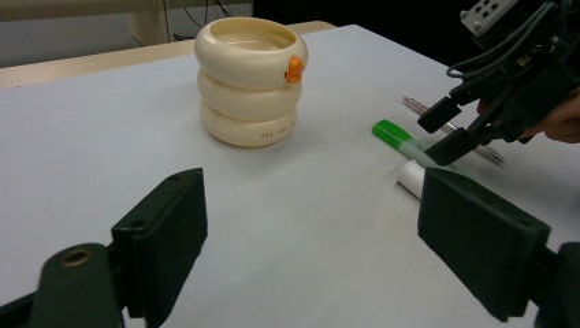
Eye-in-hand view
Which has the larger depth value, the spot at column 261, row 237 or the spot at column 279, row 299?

the spot at column 261, row 237

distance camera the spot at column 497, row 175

327mm

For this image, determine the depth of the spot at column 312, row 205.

258mm

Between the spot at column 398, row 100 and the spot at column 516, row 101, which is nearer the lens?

the spot at column 516, row 101

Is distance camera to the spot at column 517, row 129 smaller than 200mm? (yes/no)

no

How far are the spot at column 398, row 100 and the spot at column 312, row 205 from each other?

248mm

